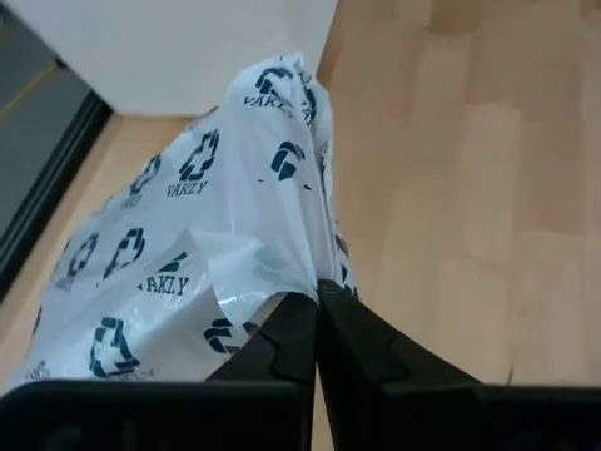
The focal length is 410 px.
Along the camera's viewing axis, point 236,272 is 10.7 cm out.
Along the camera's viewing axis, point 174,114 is 47.8 cm out.
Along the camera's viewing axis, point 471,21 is 45.8 cm out.
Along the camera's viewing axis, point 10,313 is 38.8 cm out.
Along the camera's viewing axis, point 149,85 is 43.2 cm out.
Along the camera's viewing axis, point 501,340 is 29.8 cm out.
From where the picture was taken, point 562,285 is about 30.9 cm away.
